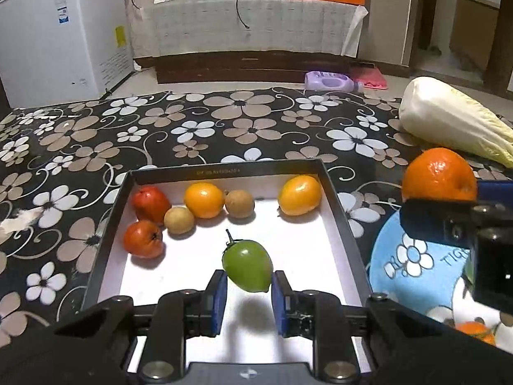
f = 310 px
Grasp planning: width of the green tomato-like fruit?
around 27mm
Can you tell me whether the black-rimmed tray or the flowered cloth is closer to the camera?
the black-rimmed tray
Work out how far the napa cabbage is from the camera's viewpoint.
around 321mm
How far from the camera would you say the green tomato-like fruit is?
around 154mm
